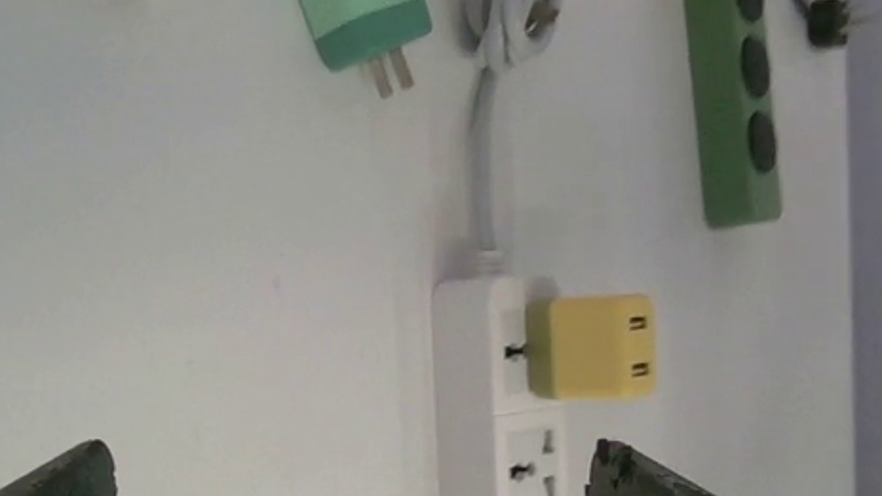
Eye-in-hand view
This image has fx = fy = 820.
Going by the picture, should the yellow plug be shifted right or left to make it more off-centre?
(a) left (b) right
Answer:
b
Is the yellow plug closer to the image's right edge than to its left edge?
(a) yes (b) no
Answer:
a
Sorting the white power strip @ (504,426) and the yellow plug by pixel row counted from the top, smallest first, which ends up first in the list: the yellow plug or the white power strip?
(a) the white power strip (b) the yellow plug
Answer:
b
